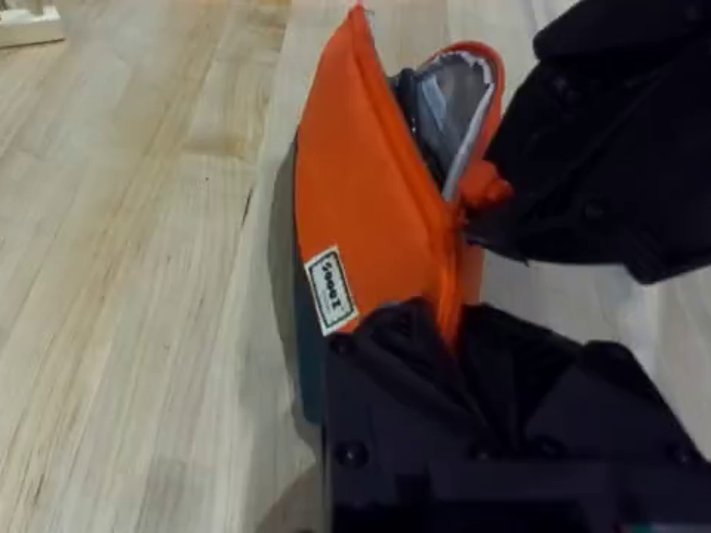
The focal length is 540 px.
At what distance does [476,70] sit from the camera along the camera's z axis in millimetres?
267

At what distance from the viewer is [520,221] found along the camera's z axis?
6.76 inches

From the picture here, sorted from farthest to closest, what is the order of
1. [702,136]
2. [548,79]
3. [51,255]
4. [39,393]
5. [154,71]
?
[154,71], [51,255], [39,393], [548,79], [702,136]

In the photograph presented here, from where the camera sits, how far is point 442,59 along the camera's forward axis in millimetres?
323

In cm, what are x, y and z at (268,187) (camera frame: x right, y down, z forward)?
(-5.2, -4.8, 32.1)

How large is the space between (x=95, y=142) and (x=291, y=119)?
125mm

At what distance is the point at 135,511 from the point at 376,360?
127 millimetres

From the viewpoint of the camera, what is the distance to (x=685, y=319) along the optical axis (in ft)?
1.148

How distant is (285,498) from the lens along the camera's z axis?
0.226 metres

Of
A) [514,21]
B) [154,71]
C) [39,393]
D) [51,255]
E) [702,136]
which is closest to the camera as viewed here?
[702,136]

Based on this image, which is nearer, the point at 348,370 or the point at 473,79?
the point at 348,370

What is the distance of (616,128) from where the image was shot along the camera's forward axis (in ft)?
0.480

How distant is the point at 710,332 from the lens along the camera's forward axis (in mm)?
349

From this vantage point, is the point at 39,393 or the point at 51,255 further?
the point at 51,255

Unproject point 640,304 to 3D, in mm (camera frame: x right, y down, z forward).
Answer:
(175, 23, 348)

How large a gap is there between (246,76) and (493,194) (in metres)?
0.248

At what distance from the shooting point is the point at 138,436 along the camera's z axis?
0.731 ft

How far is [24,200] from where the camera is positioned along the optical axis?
0.272 metres

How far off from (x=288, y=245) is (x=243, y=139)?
8.5cm

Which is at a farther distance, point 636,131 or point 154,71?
point 154,71

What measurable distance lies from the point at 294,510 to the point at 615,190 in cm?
17.2

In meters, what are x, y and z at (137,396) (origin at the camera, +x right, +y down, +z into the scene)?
(-0.097, 0.058, 0.232)

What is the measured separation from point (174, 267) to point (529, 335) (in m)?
0.178
